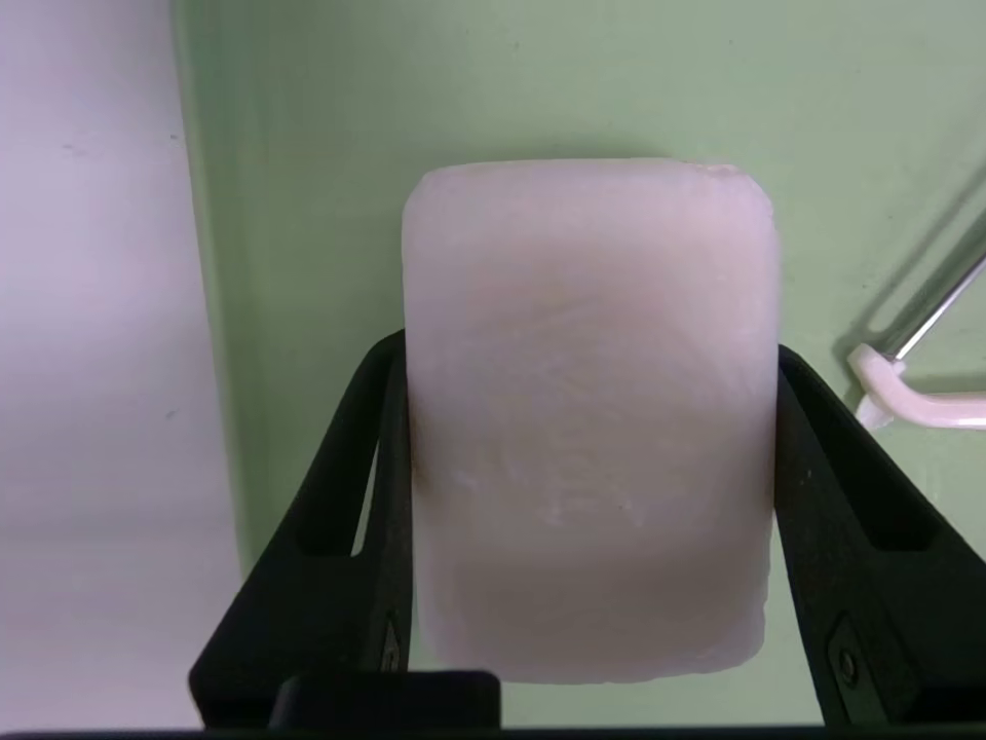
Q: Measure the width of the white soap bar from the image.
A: approximately 6.2 cm
